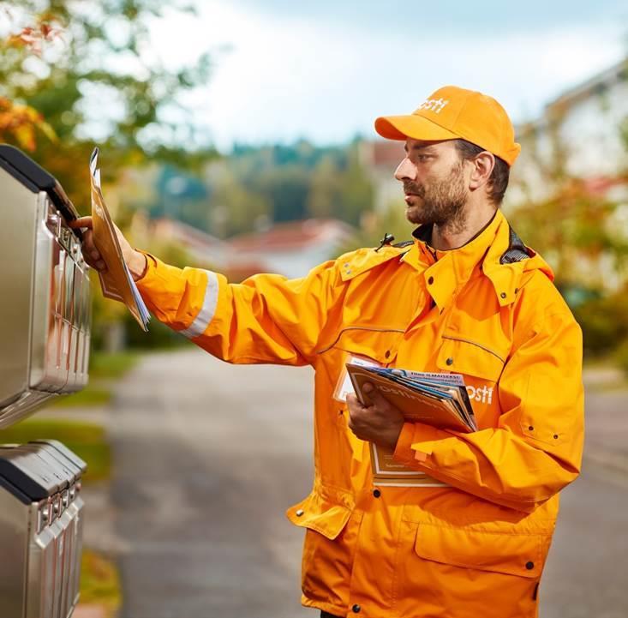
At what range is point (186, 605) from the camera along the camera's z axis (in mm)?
7992

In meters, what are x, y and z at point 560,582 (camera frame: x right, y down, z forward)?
(1.70, 1.88, 8.89)

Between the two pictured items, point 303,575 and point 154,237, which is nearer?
point 303,575

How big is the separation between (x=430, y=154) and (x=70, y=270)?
1.11 m

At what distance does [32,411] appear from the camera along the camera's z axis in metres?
3.59

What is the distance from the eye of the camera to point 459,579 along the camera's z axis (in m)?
3.52

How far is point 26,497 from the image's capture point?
116 inches

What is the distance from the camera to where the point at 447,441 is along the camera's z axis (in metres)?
3.42

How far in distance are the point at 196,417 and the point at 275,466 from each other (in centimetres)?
717

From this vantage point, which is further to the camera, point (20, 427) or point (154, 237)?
point (154, 237)

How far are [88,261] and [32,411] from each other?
0.45 m

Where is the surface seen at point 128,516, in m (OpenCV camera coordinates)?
(-1.67, 1.88, 11.69)

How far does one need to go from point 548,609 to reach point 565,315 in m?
4.96

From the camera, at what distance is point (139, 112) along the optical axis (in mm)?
12594

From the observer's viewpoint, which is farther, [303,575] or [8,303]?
[303,575]

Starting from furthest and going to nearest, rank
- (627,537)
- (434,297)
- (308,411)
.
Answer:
(308,411) → (627,537) → (434,297)

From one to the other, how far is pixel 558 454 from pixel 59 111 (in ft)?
25.5

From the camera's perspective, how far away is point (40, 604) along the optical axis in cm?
297

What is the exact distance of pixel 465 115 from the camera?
12.2ft

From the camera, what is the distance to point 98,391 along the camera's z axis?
29141 millimetres

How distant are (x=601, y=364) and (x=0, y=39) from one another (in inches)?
1081

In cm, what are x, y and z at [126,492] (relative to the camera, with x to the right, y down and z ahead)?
(-192, 188, 1323)

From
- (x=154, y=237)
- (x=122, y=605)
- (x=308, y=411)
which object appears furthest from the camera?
(x=154, y=237)
